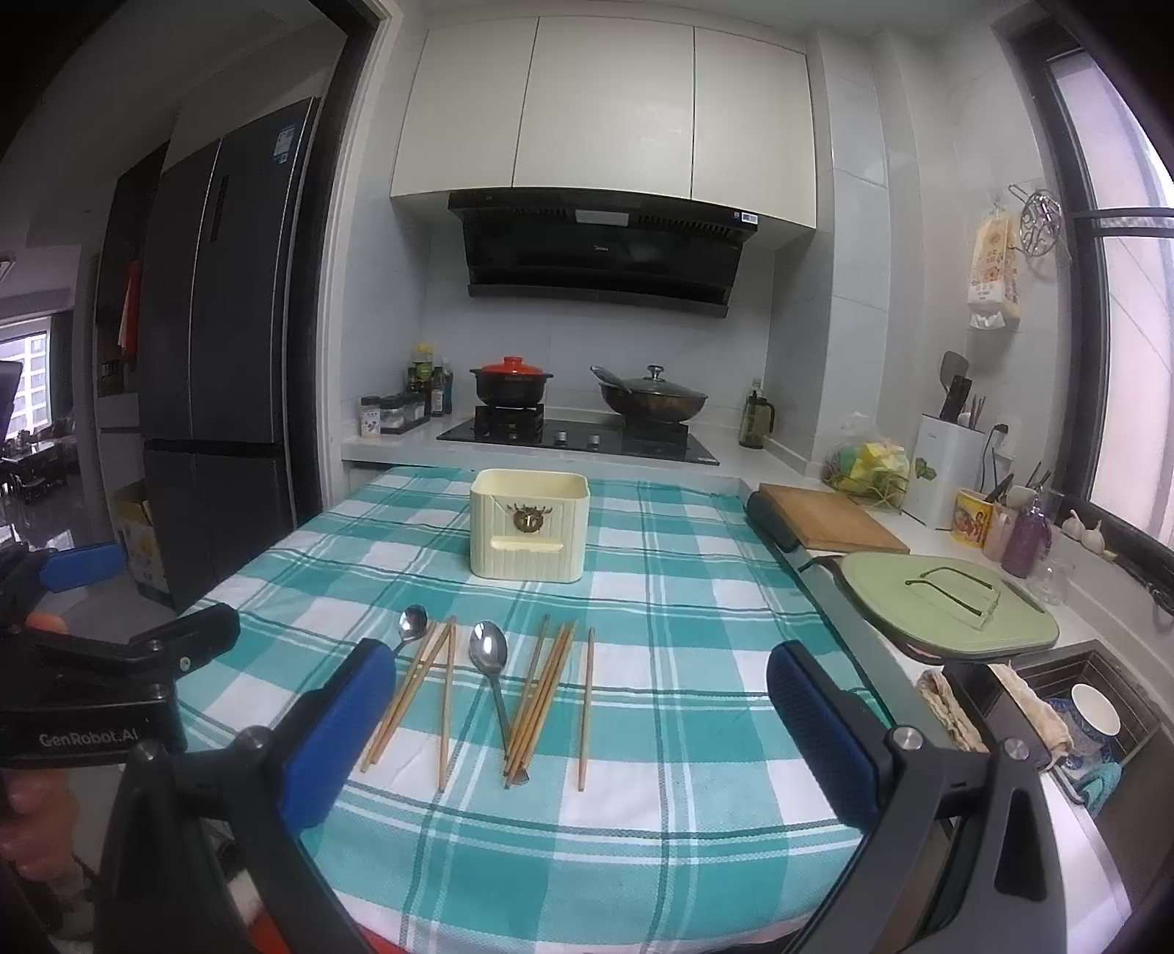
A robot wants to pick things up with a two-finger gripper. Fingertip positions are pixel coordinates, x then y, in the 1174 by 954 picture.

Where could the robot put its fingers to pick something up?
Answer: [[391, 627], [436, 623]]

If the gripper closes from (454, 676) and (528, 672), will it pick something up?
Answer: No

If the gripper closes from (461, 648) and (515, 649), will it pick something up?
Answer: Yes

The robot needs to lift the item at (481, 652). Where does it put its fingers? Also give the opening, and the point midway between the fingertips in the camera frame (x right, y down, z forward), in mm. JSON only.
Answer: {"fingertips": [[461, 653], [515, 651]], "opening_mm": 57, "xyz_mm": [-94, 151, 446]}

